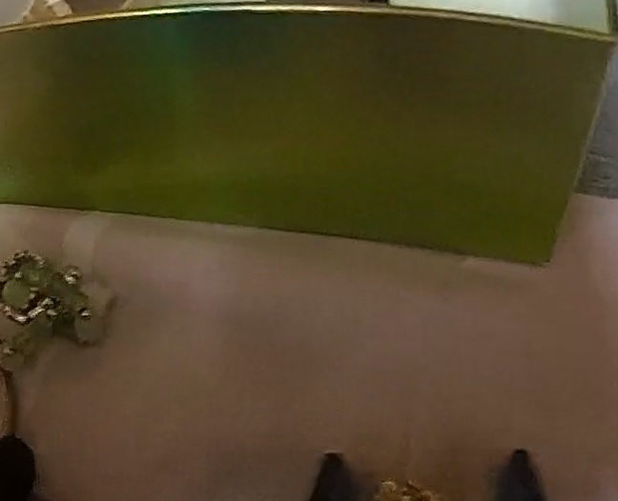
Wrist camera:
Q1. Depth check: which is nearer the camera, pixel x=155, y=233 or pixel x=299, y=443?
A1. Pixel x=299, y=443.

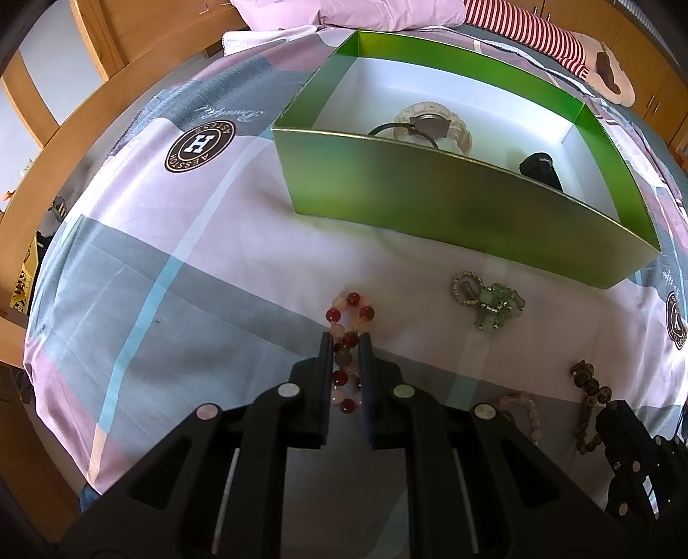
Q2. Depth check: which is nearer the camera, pixel x=268, y=87 or pixel x=491, y=202?
A2. Pixel x=491, y=202.

